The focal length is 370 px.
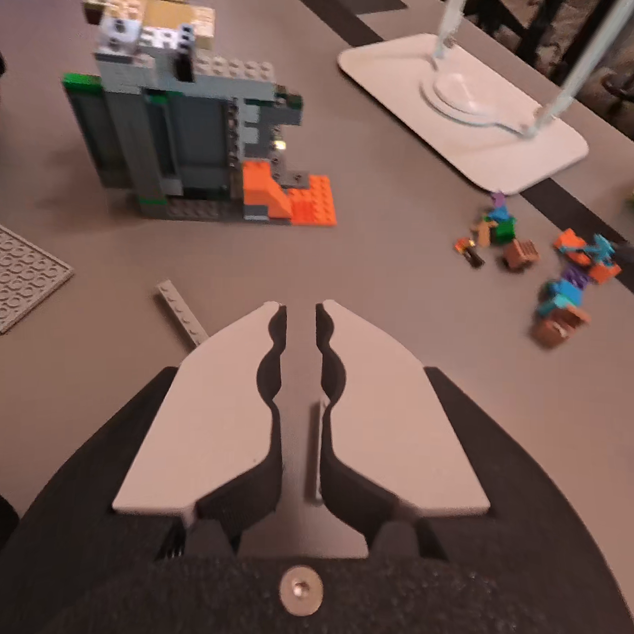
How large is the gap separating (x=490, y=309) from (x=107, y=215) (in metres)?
0.258

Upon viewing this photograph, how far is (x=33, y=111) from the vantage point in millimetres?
271

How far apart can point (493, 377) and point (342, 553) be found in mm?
134

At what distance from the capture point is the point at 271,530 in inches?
6.41

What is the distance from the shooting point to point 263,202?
24.1cm

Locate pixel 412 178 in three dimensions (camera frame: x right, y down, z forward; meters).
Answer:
(0.077, -0.112, 0.311)

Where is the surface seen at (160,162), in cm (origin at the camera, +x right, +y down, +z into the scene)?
(-9.6, -9.3, 22.6)

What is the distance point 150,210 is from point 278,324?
16.3 centimetres

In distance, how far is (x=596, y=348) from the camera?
0.253 meters

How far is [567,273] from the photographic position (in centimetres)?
26.6

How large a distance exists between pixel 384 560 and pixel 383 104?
382mm

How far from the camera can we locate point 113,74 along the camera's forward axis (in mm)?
167

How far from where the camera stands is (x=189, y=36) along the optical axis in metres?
0.181

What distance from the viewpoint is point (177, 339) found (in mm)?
201

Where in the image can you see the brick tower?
(189,137)
